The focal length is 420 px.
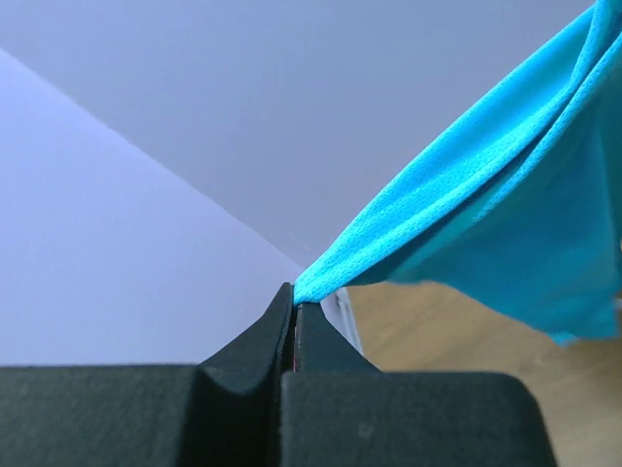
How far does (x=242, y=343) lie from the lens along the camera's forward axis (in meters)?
0.09

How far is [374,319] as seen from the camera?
0.77 metres

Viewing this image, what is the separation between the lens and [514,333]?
598mm

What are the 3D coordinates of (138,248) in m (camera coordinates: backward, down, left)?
(-0.537, 0.019, 0.220)

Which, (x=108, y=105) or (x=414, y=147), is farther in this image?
(x=414, y=147)

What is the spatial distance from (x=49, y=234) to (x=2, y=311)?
0.341ft

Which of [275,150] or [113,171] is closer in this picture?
[113,171]

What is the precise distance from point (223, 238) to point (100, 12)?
34.8 cm

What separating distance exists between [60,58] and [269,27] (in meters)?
0.28

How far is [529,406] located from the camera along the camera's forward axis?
3.2 centimetres

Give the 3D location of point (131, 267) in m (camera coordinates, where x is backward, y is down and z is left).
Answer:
(-0.510, 0.042, 0.219)

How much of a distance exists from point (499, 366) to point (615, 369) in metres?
0.14

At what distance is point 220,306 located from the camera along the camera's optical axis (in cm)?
59.9

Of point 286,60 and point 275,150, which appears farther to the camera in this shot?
point 275,150

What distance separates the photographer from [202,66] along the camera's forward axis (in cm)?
56.9

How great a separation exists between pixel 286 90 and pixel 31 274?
390 millimetres

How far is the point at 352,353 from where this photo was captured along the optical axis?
84mm

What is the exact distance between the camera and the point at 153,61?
562mm

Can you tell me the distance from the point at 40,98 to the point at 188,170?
217 millimetres

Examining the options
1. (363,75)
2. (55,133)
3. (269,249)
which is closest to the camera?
(55,133)

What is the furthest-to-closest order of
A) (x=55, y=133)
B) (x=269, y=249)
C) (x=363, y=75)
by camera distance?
1. (x=269, y=249)
2. (x=363, y=75)
3. (x=55, y=133)

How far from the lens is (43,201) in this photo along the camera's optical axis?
46.4cm

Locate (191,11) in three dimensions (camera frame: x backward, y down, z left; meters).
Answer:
(-0.523, -0.276, 0.149)
